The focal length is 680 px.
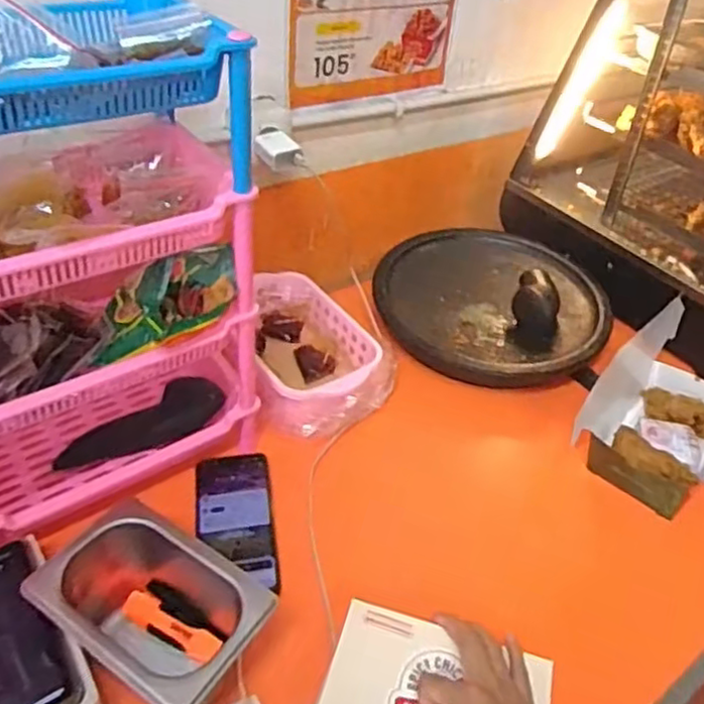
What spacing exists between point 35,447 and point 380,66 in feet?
2.291

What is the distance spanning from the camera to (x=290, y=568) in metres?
0.718

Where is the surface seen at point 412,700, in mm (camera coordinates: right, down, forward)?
(50, 265, 569)

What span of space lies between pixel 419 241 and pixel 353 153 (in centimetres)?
17.7

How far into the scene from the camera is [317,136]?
100.8 cm

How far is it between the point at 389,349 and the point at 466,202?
0.523 meters

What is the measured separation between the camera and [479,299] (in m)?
1.016

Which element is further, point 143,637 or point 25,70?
point 143,637

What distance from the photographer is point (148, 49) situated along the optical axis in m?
0.554

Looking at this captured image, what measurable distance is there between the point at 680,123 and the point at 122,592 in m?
0.875

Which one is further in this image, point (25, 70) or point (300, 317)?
point (300, 317)

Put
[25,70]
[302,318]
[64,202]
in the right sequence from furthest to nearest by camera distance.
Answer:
[302,318]
[64,202]
[25,70]

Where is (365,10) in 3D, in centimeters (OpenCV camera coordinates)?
(2.1, -50.2, 93.1)

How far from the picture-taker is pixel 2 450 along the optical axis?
78.5 cm

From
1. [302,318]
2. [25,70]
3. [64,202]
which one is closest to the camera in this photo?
[25,70]

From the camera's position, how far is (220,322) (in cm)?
68.7

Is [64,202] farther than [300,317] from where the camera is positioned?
No

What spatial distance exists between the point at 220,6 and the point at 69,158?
320 millimetres

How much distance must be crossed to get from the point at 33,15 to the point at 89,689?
1.692ft

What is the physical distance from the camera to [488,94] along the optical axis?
1.152m

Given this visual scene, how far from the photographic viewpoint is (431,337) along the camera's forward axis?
0.942m

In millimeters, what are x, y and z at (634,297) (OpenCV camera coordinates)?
(433, -90, 1001)

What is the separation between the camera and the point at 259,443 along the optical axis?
0.818 meters
